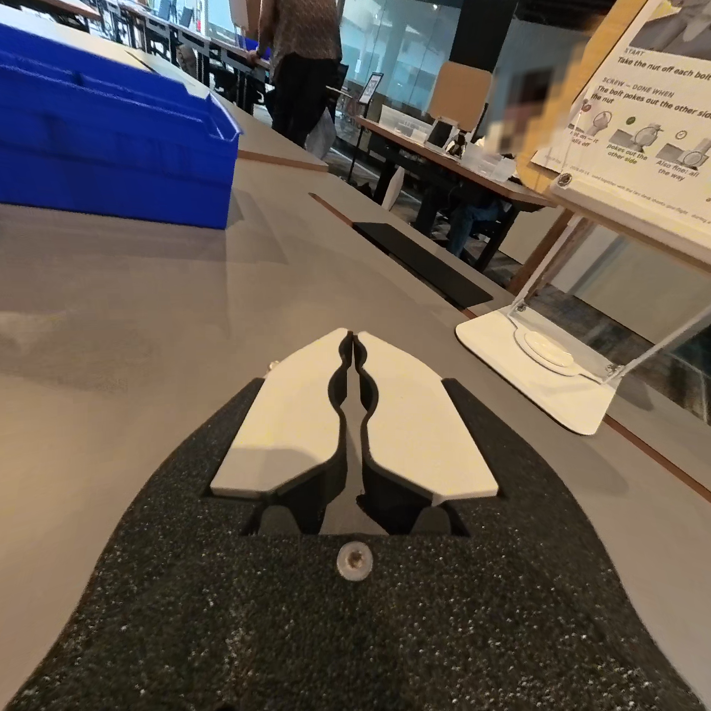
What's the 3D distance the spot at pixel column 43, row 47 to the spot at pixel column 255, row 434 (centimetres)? roughly 53.6 centimetres
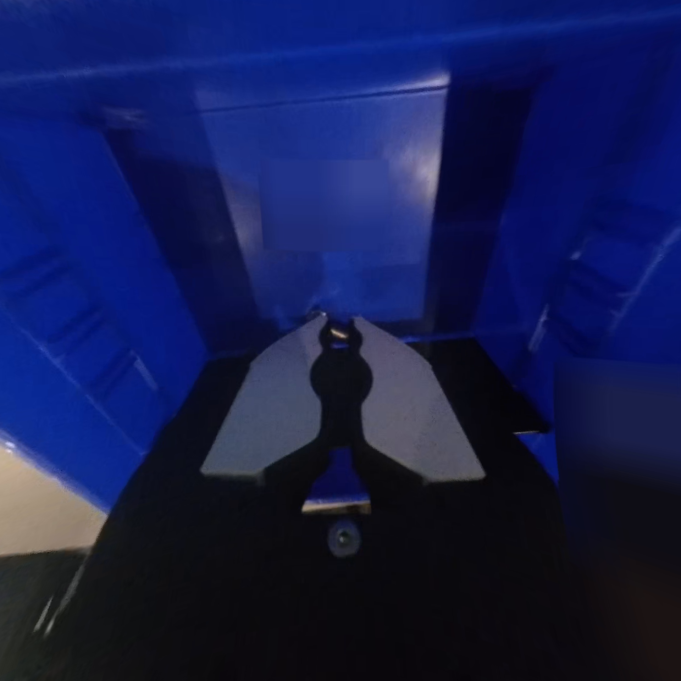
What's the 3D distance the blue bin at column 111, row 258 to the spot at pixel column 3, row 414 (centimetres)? roughly 6.9 centimetres
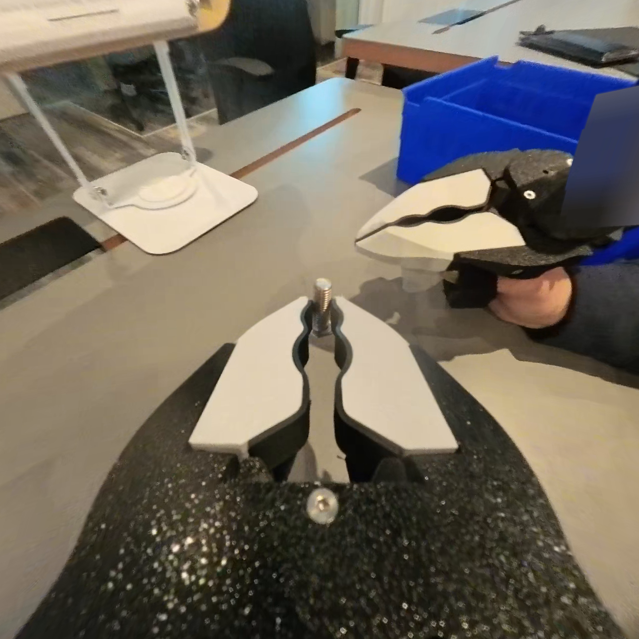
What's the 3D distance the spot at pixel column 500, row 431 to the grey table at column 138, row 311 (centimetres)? roughly 29.6 centimetres
